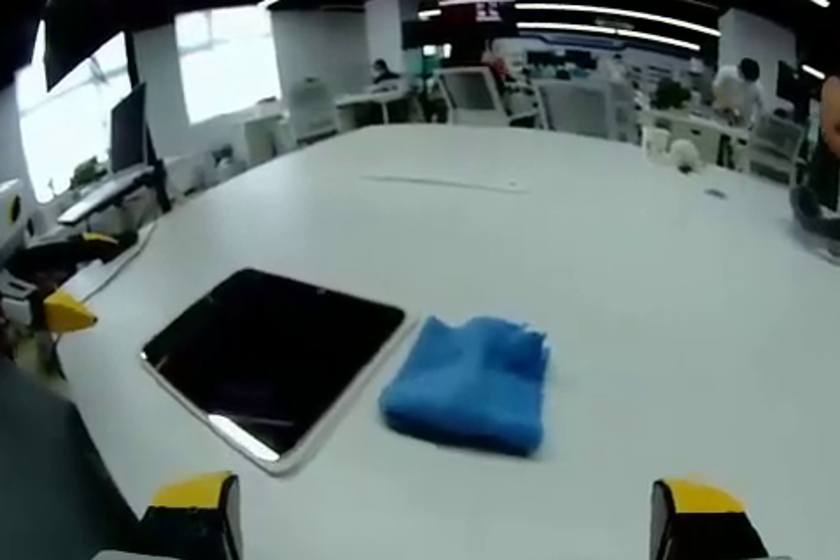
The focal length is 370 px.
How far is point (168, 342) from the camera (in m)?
0.29
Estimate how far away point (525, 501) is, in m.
0.17
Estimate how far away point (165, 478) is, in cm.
18.0
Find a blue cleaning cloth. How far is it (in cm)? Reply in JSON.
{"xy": [468, 387], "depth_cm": 20.5}
